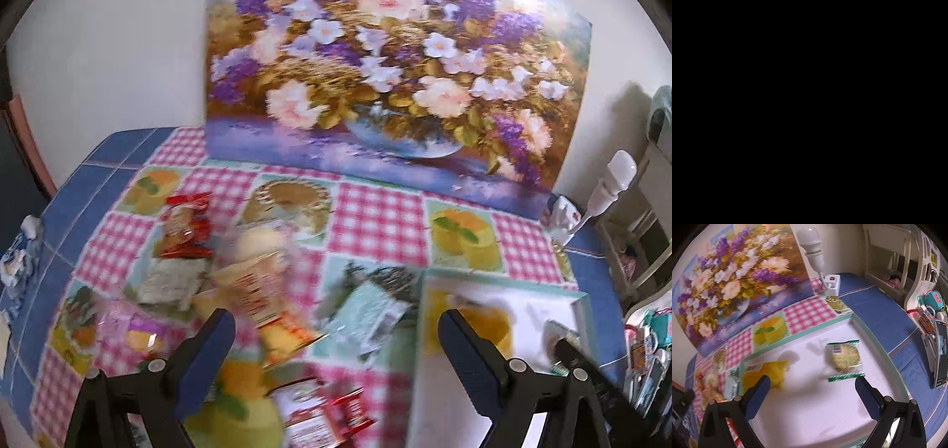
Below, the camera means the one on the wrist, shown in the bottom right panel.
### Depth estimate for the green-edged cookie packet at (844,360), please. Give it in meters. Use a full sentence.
The green-edged cookie packet at (844,360) lies at roughly 0.176 meters from the camera.

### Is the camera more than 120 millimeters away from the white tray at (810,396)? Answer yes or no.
yes

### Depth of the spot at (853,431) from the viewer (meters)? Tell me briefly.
The spot at (853,431) is at a depth of 0.127 meters.

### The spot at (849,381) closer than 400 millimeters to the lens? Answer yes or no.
yes

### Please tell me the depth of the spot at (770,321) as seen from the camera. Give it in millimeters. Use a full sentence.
The z-distance from the camera to the spot at (770,321) is 307 millimeters.

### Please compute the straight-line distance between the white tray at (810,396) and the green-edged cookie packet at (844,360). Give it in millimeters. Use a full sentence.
The Euclidean distance from the white tray at (810,396) to the green-edged cookie packet at (844,360) measures 90 millimeters.

